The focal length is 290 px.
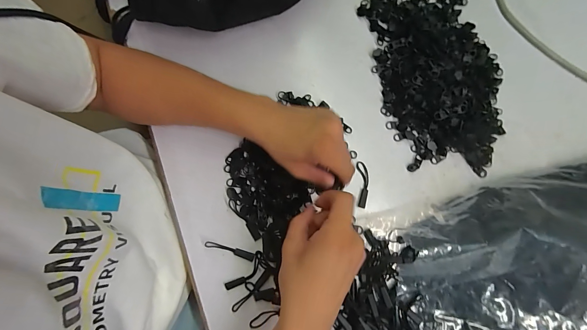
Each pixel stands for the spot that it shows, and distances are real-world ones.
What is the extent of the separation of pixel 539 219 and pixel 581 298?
99 mm

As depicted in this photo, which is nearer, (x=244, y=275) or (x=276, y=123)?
(x=276, y=123)

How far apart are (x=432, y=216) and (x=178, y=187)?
317mm

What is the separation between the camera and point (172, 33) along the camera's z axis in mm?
393

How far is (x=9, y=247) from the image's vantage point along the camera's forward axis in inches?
7.73

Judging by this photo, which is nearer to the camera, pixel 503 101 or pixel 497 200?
pixel 497 200

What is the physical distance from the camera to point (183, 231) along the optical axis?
1.130 ft

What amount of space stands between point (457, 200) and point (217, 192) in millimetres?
297

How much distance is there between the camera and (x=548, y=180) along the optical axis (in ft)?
1.096

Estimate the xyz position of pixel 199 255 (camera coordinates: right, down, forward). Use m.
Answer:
(-0.112, 0.107, 0.342)

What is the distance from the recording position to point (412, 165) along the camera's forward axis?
0.366 m

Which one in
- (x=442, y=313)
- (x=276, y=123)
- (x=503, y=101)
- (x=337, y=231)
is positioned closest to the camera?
(x=337, y=231)

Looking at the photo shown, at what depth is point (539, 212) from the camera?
0.285 meters

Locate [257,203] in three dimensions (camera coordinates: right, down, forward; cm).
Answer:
(-4.3, 4.7, 35.1)

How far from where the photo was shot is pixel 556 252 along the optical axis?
0.279m

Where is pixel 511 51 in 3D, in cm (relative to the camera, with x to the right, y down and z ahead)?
(29.7, -15.5, 39.3)

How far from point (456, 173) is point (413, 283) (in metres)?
0.148

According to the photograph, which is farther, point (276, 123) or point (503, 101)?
point (503, 101)

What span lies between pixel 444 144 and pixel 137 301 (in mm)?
415

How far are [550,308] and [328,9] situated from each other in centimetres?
43.6

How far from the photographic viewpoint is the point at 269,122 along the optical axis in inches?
11.21

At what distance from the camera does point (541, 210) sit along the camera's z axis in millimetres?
286

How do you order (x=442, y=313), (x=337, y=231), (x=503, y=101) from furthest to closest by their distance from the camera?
(x=503, y=101) → (x=442, y=313) → (x=337, y=231)
